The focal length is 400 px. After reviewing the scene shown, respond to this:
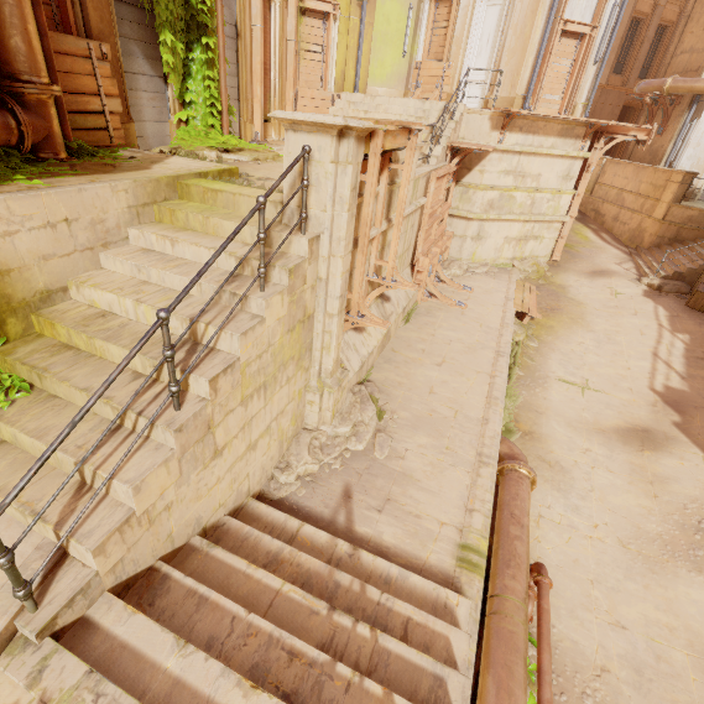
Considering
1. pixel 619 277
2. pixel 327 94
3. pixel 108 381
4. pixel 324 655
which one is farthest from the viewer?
pixel 619 277

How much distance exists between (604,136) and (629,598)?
552 inches

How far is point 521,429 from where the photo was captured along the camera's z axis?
9.10 metres

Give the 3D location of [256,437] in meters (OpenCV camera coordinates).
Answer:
(-1.19, 1.05, 4.93)

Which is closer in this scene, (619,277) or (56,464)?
(56,464)

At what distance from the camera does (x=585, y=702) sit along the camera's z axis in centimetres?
547

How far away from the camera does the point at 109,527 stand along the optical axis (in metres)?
3.03

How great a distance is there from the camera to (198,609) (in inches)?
133

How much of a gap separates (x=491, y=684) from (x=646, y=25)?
31.9 metres

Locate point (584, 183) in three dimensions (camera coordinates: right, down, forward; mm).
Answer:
(8441, -6147, 14472)

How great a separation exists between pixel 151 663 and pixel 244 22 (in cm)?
1316

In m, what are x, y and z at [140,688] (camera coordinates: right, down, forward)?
(-1.43, 2.26, 2.69)

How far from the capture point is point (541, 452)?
8.72 m

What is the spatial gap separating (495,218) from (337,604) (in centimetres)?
1331

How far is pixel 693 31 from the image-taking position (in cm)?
1606

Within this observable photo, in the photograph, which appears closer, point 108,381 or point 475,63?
point 108,381

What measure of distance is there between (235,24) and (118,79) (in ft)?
15.8

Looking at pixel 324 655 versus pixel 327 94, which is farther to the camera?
pixel 327 94

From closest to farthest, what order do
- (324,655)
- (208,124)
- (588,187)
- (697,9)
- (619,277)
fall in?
(324,655)
(208,124)
(619,277)
(697,9)
(588,187)

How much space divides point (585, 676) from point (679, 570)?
2.69m

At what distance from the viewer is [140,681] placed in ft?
8.93

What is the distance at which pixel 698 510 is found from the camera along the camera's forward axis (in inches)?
304

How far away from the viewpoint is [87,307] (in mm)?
4480
